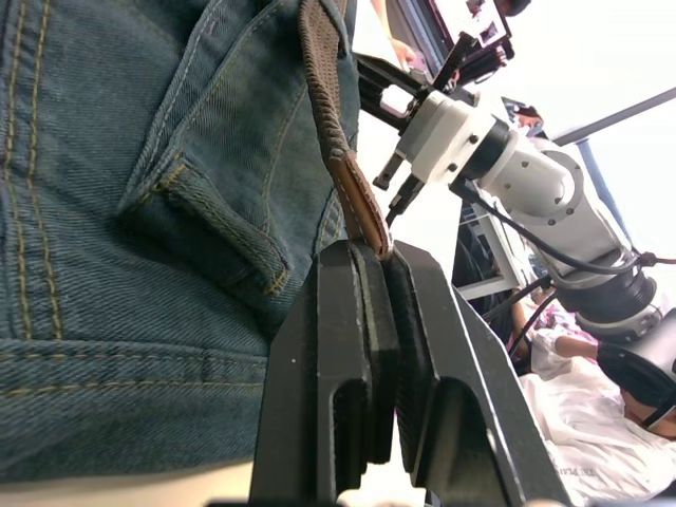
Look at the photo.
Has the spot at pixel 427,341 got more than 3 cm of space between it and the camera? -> Yes
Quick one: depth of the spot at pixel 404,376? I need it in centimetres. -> 6.3 cm
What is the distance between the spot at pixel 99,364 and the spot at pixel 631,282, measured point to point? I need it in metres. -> 0.344 m
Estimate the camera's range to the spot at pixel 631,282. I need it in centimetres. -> 30.2 cm
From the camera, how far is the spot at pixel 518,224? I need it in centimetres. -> 30.2 cm
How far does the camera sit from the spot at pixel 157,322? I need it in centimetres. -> 10.1 cm
